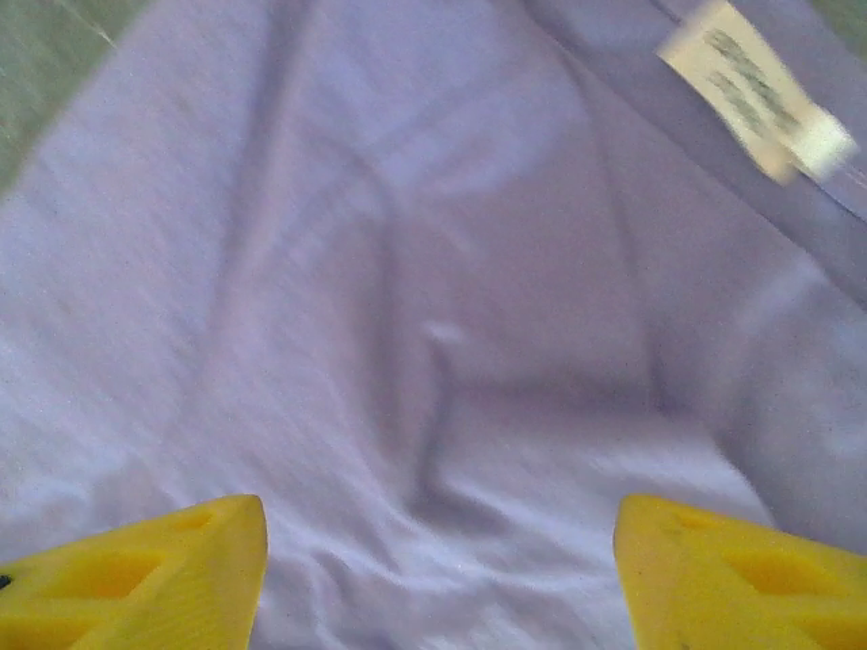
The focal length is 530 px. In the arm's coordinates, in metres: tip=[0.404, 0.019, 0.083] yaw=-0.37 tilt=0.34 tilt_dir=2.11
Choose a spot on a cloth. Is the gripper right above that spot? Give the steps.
Cloth: pixel (428, 274)
Where the gripper would land: (501, 387)
Offset right in the picture ≈ -0.022 m
Offset up in the picture ≈ 0.033 m
Picture right, in the arm's axes = (cos(yaw), sin(yaw)) = (cos(-0.37), sin(-0.37)) = (0.932, -0.362)
Picture up, in the arm's axes = (-sin(yaw), cos(yaw)) = (0.362, 0.932)
Move = offset right * picture right + offset up * picture up = -0.022 * (0.932, -0.362) + 0.033 * (0.362, 0.932) = (-0.009, 0.039) m
New position = tip + move = (0.404, 0.019) + (-0.009, 0.039) = (0.395, 0.058) m
Distance to move = sqrt((-0.009)^2 + 0.039^2) = 0.040 m
Lined up (within 0.02 m)? 0.040 >= 0.02, so no
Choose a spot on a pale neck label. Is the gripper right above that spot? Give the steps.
Pale neck label: pixel (718, 50)
Where the gripper would land: (501, 387)
Offset right in the picture ≈ 0.048 m
Offset up in the picture ≈ 0.088 m
Picture right, in the arm's axes = (cos(yaw), sin(yaw)) = (cos(-0.37), sin(-0.37)) = (0.932, -0.362)
Picture up, in the arm's axes = (-sin(yaw), cos(yaw)) = (0.362, 0.932)
Move = offset right * picture right + offset up * picture up = 0.048 * (0.932, -0.362) + 0.088 * (0.362, 0.932) = (0.077, 0.065) m
New position = tip + move = (0.404, 0.019) + (0.077, 0.065) = (0.481, 0.084) m
Distance to move = sqrt(0.077^2 + 0.065^2) = 0.101 m
Lined up (within 0.02 m)? 0.101 >= 0.02, so no
